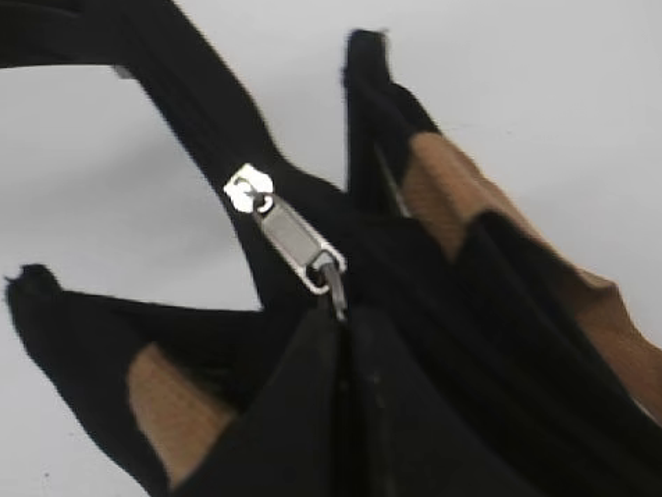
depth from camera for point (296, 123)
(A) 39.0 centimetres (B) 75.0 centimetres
A
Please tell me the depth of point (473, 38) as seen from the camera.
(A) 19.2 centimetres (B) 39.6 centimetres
B
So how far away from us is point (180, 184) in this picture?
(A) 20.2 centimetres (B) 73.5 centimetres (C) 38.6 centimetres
C
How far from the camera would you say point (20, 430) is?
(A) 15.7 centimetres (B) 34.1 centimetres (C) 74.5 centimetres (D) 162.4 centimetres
B
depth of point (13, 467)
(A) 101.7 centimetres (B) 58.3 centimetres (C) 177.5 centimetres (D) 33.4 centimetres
D
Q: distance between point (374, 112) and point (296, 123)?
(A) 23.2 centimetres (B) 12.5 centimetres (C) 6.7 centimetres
A
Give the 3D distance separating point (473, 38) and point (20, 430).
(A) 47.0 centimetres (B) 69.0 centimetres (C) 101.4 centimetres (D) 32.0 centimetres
D
